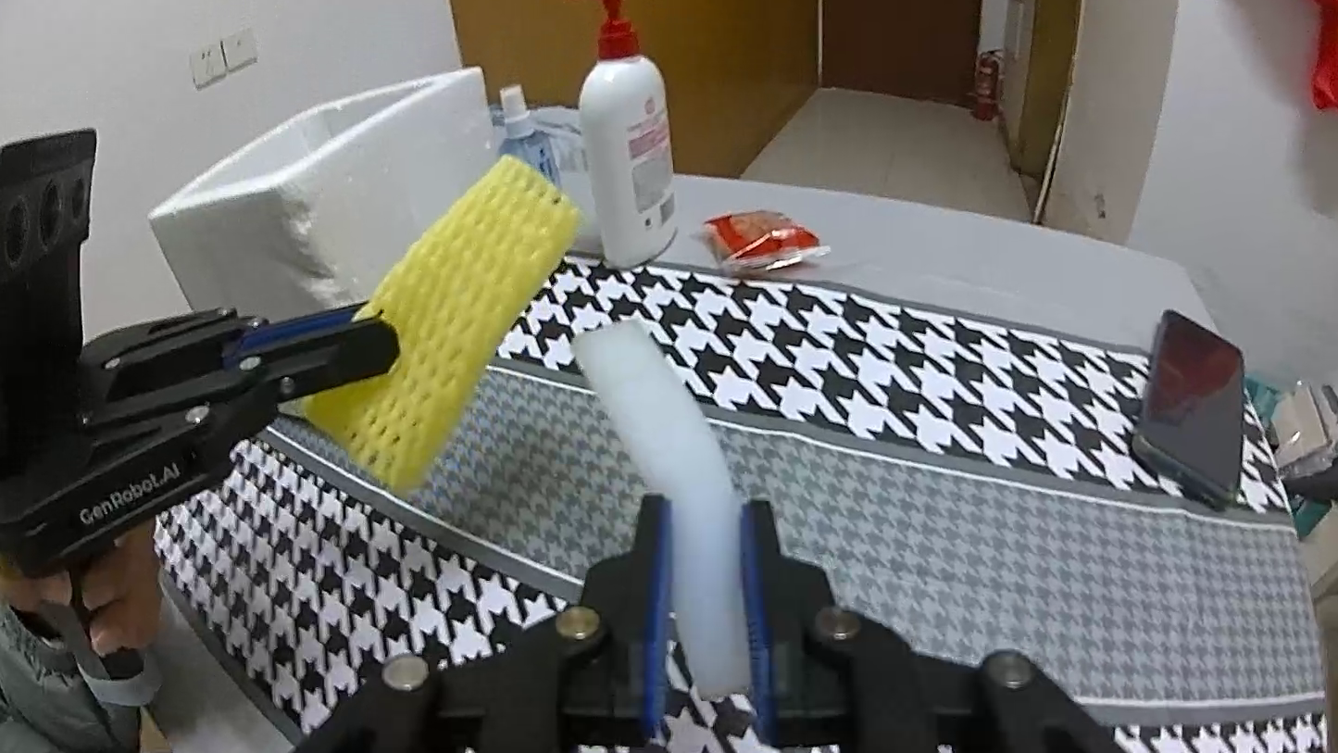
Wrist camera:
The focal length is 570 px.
**Question:** Is it wrong to say that the red snack packet at pixel column 757, row 241 sits left of the dark phone at pixel column 1190, row 433 from the camera's point of view?
**Answer:** no

**Question:** A rangefinder aimed at the red snack packet at pixel column 757, row 241 accidentally measured the white foam stick at pixel column 655, row 412 instead. Is the resulting reading for the red snack packet at pixel column 757, row 241 too high or too low?
**Answer:** too low

**Question:** Moving the dark phone at pixel column 1190, row 433 only sideways to close the gap with the white foam stick at pixel column 655, row 412, does it go left or right?
**Answer:** left

**Question:** Would the lens need a longer focus distance for the white foam stick at pixel column 655, row 412 than for the red snack packet at pixel column 757, row 241?
**Answer:** no

